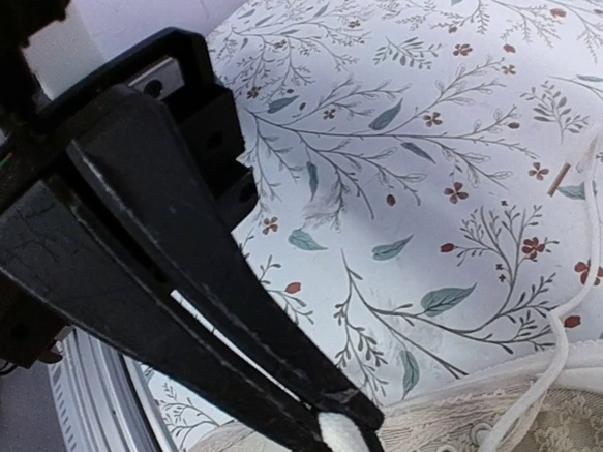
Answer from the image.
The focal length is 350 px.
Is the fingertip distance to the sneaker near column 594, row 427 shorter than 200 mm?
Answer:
Yes.
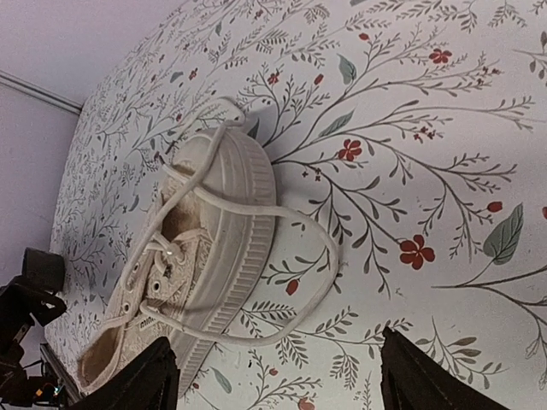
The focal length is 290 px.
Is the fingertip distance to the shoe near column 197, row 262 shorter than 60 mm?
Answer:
No.
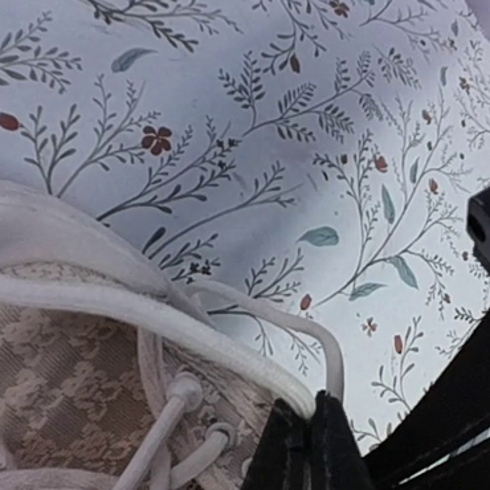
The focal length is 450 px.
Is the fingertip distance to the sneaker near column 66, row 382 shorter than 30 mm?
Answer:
No.
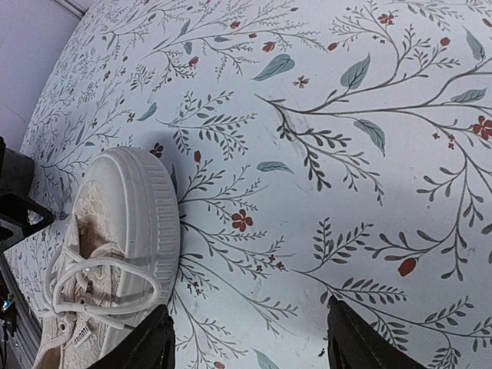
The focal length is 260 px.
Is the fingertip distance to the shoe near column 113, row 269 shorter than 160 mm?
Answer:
Yes.
